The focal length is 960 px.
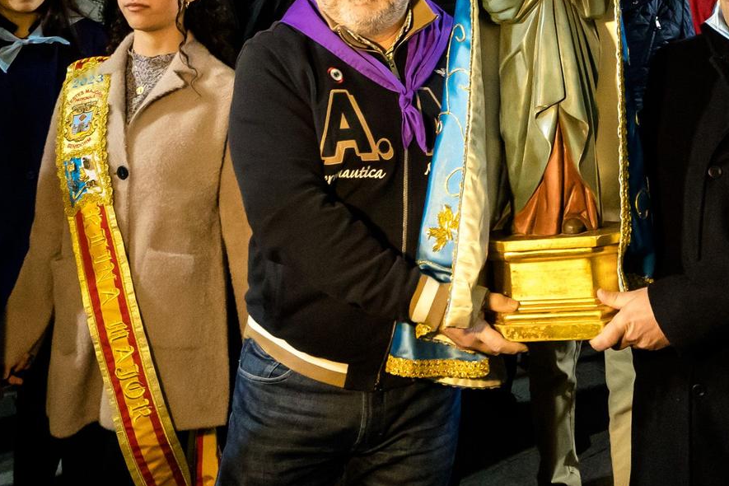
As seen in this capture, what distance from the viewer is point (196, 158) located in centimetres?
263

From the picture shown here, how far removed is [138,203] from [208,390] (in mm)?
559

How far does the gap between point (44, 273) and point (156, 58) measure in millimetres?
690

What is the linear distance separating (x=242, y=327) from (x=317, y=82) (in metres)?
0.90

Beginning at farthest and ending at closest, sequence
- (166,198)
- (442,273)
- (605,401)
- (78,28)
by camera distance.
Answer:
(605,401), (78,28), (166,198), (442,273)

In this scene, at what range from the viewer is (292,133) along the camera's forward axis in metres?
2.14

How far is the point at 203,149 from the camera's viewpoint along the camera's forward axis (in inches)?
104

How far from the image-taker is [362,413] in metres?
2.28

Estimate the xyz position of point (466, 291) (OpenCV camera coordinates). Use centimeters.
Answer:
(21, 10, 200)

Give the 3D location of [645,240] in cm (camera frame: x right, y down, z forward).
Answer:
(66, -1, 222)

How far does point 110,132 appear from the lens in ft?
8.81

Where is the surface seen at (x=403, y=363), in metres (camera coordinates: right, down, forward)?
(0.09, 0.26, 2.16)

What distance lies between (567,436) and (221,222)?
5.66ft

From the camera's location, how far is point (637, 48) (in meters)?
3.16

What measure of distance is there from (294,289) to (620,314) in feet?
2.39

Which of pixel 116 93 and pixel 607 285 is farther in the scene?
pixel 116 93

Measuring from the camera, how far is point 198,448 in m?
2.89

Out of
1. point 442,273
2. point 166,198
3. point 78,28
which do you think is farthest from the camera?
point 78,28

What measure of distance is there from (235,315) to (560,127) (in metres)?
1.14

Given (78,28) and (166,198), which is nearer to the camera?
(166,198)

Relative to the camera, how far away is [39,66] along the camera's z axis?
3.24 metres

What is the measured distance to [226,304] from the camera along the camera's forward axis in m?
2.75

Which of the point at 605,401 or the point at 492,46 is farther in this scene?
the point at 605,401
